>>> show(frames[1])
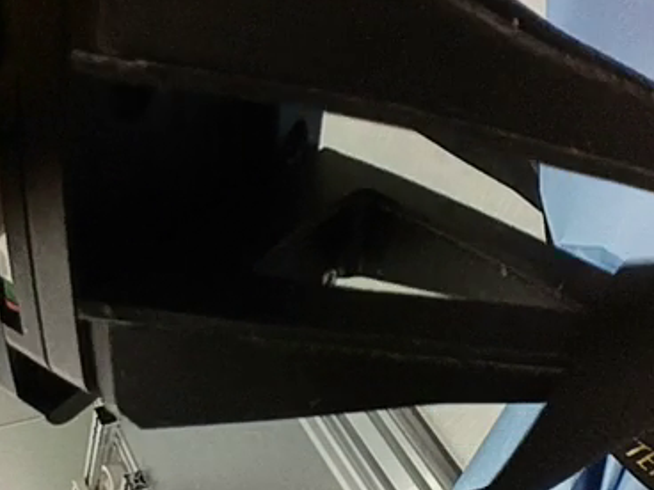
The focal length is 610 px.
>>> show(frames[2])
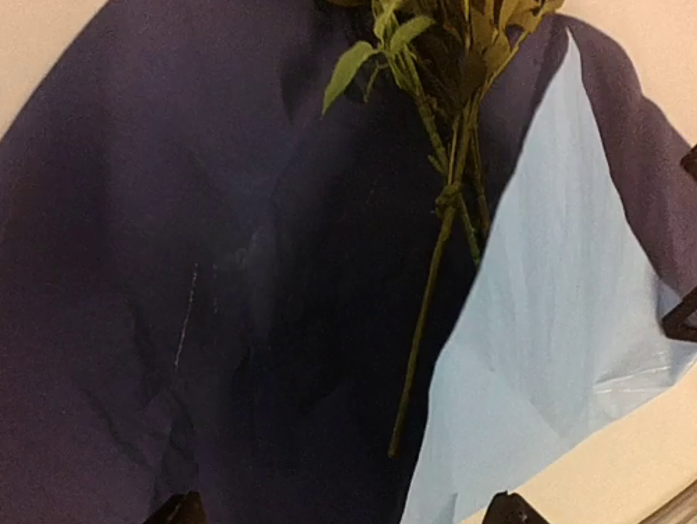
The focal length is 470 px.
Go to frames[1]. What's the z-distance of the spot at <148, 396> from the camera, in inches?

approximately 3.1 inches

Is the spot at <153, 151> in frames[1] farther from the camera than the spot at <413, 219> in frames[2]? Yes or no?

no

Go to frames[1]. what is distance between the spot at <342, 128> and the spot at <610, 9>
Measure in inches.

approximately 10.0 inches

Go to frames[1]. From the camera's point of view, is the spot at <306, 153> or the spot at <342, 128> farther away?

the spot at <342, 128>

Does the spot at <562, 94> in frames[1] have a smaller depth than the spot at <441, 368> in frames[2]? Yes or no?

yes

